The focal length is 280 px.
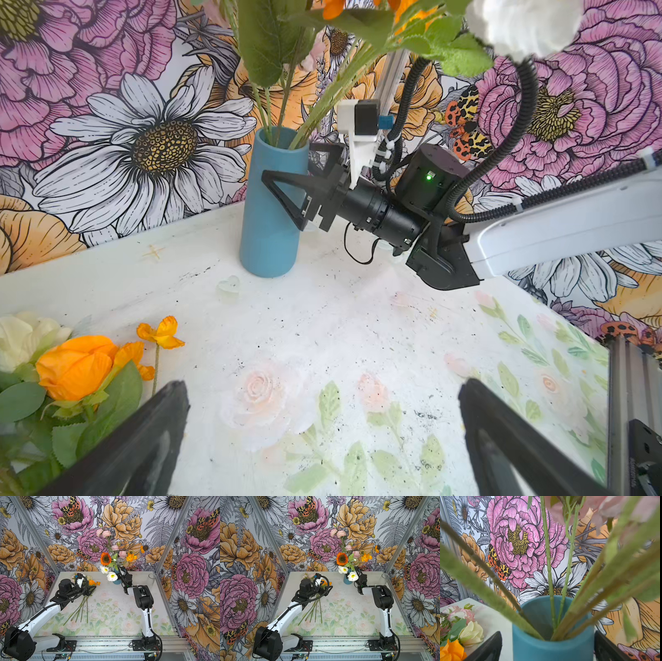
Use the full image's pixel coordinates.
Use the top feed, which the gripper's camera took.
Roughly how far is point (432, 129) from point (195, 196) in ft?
1.964

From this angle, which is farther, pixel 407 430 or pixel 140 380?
pixel 407 430

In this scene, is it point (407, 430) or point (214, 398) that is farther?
point (407, 430)

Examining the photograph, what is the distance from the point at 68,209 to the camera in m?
0.393

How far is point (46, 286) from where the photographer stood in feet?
1.204

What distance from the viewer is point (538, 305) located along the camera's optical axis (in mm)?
618

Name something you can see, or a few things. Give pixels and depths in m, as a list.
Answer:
- blue vase (268,214): 0.390 m

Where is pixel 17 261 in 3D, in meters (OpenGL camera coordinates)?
(-0.445, -0.017, -0.385)

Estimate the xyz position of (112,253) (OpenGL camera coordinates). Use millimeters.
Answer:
(-340, -8, -426)

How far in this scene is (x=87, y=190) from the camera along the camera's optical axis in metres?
0.397

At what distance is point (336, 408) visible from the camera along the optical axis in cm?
36.0

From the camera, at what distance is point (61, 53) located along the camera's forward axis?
0.300 m

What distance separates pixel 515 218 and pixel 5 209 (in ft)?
1.997

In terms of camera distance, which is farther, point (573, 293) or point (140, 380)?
point (573, 293)

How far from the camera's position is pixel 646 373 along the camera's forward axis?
55.2 centimetres

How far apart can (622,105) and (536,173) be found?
160 millimetres

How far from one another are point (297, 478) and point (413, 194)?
12.40 inches

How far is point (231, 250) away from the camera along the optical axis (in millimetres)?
497
